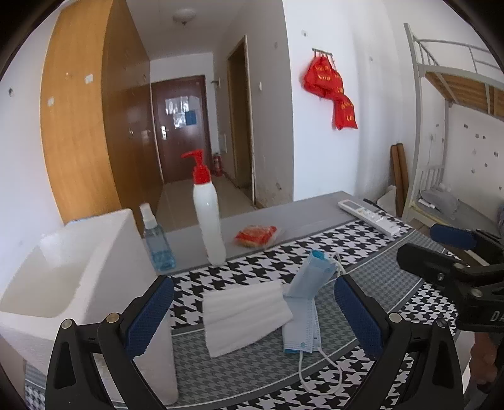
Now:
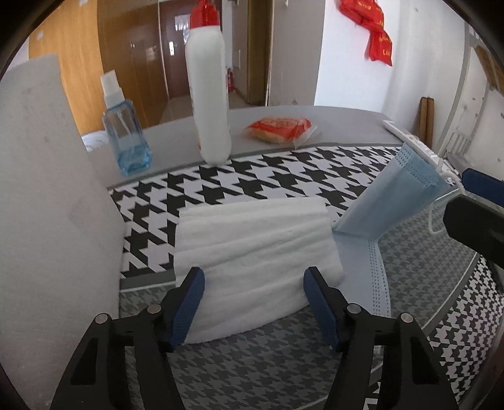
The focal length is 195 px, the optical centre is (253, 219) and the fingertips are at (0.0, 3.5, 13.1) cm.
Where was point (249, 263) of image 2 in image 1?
[240, 316]
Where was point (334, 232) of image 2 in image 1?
[285, 297]
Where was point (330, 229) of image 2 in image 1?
[282, 296]
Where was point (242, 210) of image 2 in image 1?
[236, 292]
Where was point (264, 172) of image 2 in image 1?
[247, 268]
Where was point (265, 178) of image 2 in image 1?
[247, 272]
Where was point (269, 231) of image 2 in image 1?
[250, 301]
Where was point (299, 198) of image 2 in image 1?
[266, 282]
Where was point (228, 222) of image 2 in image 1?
[229, 299]
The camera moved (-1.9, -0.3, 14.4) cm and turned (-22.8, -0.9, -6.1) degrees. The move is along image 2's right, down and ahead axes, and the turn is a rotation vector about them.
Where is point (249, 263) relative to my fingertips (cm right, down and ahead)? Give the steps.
Same point in image 1: (240, 316)
Lens distortion: too large to triangulate
Estimated depth ≈ 12.3 cm
Right of the camera = (x − centre x) × depth / focal length = (249 − 253) × 12.3 / 195 = -0.3 cm
Down from the camera = (y − centre y) × depth / focal length = (263 − 219) × 12.3 / 195 = 2.8 cm
Offset = (right, down, depth) − fingertips = (-0.3, 2.8, 12.3) − (0.0, 3.5, 13.1) = (-0.3, -0.7, -0.8) cm
Between the fingers? yes
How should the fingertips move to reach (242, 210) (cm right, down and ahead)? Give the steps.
Same point in image 1: (236, 292)
Lens distortion: small
Without the rotation = (236, 292) rotated by (22.8, 0.9, 6.1) degrees = (237, 209)
Parallax in x = 237 − 242 = -5 px, too small to triangulate
Estimated depth ≈ 15.1 cm
Right of the camera = (x − centre x) × depth / focal length = (242 − 253) × 15.1 / 195 = -0.9 cm
Down from the camera = (y − centre y) × depth / focal length = (210 − 219) × 15.1 / 195 = -0.7 cm
Offset = (right, down, depth) − fingertips = (-0.9, -0.7, 15.1) − (0.0, 3.5, 13.1) = (-0.9, -4.2, 2.0) cm
Between the fingers? no
